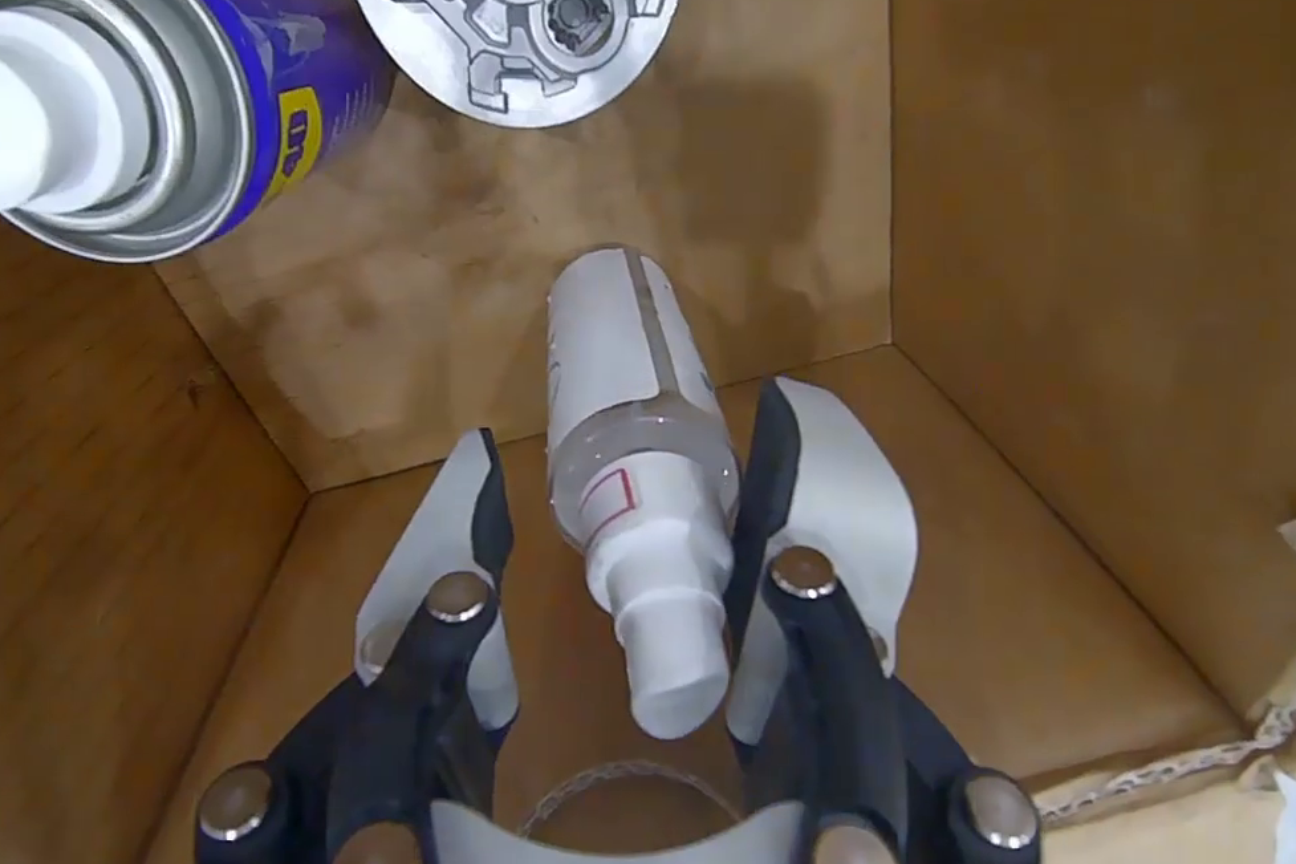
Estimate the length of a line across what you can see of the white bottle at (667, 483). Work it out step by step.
Real size ≈ 3.1 cm
Edge pixels: (558, 520), (735, 461)
Apparent size = √((735 − 558)² + (520 − 461)²) = 187 px
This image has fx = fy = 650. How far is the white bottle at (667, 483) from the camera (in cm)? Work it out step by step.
Depth = focal length × real size / apparent size = 650 × 3.1 / 187 = 10.8 cm
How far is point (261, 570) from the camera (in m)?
0.208
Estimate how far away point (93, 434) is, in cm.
16.2
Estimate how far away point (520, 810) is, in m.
0.134
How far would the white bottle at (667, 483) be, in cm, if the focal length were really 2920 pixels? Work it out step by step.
Depth = focal length × real size / apparent size = 2920 × 3.1 / 187 = 48.4 cm
